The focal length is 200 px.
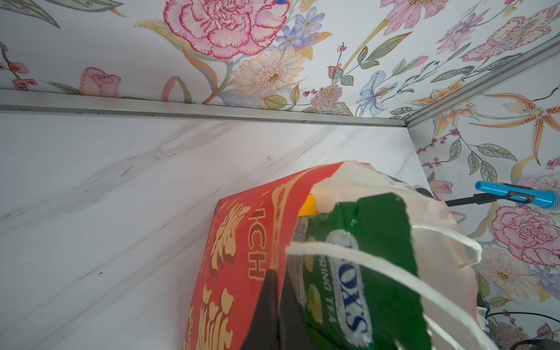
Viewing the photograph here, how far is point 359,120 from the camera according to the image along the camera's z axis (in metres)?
0.623

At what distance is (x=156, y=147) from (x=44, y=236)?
0.159 metres

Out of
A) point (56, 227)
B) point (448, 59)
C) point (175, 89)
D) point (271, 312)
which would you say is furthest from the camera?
point (448, 59)

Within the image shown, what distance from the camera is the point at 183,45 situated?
28.1 centimetres

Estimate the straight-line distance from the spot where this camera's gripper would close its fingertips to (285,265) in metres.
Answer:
0.015

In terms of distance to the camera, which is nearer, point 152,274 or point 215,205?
point 152,274

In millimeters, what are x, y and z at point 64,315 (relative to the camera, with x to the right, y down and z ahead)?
(-240, 153, 221)

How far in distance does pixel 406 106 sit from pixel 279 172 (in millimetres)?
569

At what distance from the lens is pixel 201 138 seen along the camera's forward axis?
0.355 metres

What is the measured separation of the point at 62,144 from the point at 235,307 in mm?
322

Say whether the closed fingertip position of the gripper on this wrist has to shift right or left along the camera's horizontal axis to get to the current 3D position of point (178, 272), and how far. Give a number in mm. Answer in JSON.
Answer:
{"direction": "left", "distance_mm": 140}

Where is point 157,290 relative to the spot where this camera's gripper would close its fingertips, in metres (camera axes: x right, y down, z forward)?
(-0.160, 0.100, 0.170)

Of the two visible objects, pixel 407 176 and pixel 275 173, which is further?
pixel 407 176

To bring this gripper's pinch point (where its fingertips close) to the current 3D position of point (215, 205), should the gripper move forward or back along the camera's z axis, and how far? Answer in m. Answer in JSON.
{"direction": "forward", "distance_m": 0.237}

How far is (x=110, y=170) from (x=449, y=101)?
3.064 ft

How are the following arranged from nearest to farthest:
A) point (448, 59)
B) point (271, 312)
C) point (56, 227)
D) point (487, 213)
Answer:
point (271, 312) < point (56, 227) < point (448, 59) < point (487, 213)

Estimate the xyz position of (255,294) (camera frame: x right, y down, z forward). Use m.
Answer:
(-0.011, 0.058, 0.099)

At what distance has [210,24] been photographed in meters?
0.265

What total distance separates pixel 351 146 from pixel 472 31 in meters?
0.323

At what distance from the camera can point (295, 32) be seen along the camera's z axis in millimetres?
314

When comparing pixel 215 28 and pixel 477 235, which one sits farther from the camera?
pixel 477 235

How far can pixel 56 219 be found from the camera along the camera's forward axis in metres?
0.240

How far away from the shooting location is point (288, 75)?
397 millimetres

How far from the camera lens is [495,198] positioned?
0.477 metres

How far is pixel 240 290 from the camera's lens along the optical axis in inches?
4.56

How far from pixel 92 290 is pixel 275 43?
0.405m

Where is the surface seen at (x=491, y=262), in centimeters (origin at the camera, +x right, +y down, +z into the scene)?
(68.1, 27.2, 62.3)
